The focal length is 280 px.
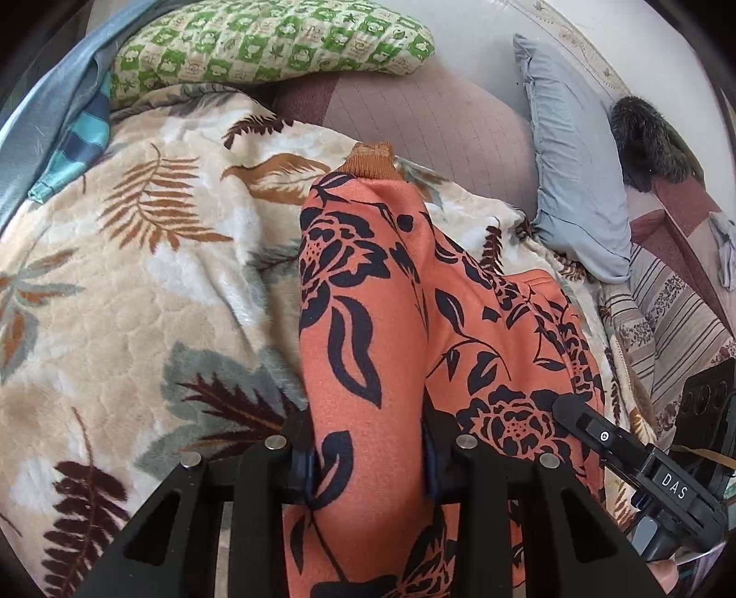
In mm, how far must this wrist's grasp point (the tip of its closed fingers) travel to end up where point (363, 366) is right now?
48

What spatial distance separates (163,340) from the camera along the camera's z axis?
15.5 cm

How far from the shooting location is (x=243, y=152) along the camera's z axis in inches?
10.95

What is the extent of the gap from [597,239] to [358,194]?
0.545m

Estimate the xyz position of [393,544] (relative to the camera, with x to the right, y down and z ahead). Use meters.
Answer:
(0.008, 0.070, 0.065)

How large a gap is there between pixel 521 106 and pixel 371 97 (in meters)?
0.482

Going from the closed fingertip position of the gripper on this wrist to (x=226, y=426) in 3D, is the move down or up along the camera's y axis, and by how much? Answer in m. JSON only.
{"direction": "down", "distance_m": 0.033}

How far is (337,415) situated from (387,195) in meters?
0.137

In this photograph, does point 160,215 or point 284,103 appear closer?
point 160,215

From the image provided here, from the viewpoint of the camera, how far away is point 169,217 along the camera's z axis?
0.201 meters

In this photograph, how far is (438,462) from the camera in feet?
0.247

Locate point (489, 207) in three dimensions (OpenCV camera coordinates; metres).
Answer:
(0.201, -0.179, 0.409)

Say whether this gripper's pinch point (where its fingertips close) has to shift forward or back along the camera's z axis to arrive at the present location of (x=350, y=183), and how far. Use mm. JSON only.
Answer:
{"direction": "forward", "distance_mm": 21}

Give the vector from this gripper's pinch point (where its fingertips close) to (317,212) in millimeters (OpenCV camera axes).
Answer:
(-25, -87, 4)

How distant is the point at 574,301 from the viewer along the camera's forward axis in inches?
15.91

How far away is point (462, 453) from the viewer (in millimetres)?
74

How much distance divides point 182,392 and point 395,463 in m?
0.143

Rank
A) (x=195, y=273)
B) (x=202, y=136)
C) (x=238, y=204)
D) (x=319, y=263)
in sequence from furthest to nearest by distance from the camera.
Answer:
(x=202, y=136)
(x=238, y=204)
(x=195, y=273)
(x=319, y=263)

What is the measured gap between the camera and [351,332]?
0.093 meters

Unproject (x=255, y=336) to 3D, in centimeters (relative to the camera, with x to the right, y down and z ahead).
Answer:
(-7.4, 1.3, 17.7)

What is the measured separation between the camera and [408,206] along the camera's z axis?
0.167m

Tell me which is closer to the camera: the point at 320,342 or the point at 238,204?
the point at 320,342

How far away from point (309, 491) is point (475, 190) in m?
0.566

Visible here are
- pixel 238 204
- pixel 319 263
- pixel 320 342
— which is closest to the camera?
pixel 320 342

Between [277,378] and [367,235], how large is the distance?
105mm

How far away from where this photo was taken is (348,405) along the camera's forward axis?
81 mm

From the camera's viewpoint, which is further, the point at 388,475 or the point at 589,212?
the point at 589,212
